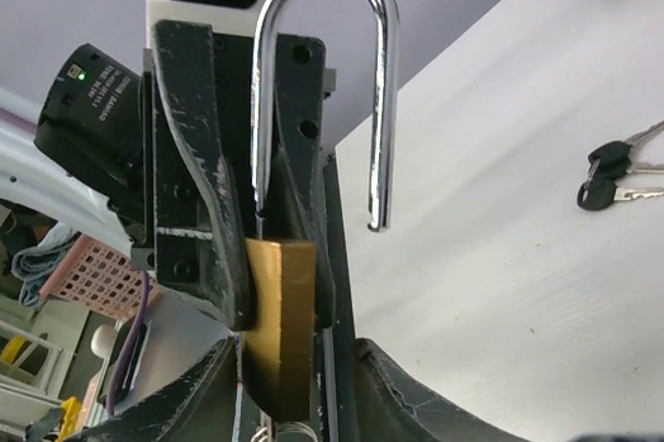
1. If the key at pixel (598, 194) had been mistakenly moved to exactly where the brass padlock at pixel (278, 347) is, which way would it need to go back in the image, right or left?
right
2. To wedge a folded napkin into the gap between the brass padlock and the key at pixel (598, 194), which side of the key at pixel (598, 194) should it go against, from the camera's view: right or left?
left
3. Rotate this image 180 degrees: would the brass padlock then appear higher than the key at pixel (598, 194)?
yes
